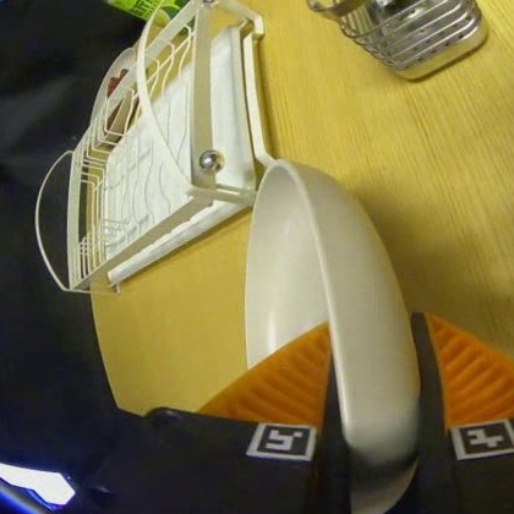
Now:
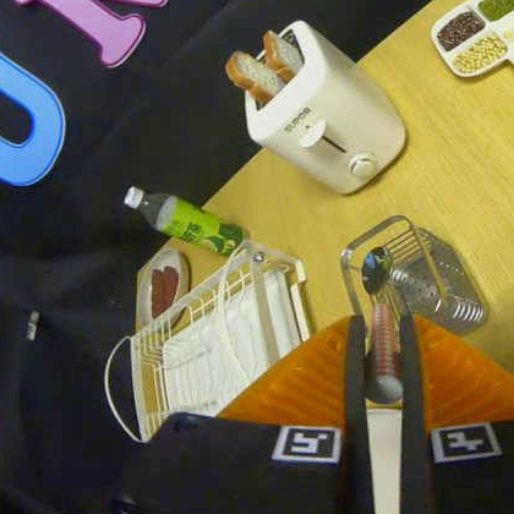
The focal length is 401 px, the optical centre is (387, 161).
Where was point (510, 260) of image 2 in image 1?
out of view
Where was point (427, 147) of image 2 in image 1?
out of view
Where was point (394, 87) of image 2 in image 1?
out of view
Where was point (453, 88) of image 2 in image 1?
out of view
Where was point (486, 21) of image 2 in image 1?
out of view
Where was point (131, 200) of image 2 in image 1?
out of view
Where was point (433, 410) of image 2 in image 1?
on the gripper
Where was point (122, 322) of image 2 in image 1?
hidden
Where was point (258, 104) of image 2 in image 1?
out of view
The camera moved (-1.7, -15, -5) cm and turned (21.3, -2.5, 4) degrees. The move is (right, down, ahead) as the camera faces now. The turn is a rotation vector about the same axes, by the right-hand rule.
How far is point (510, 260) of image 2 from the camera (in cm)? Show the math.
In image 1: out of view, so can't triangulate
Estimated depth ~ 32.1 cm
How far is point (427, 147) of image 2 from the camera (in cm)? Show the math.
In image 1: out of view, so can't triangulate
Estimated depth ~ 45.8 cm
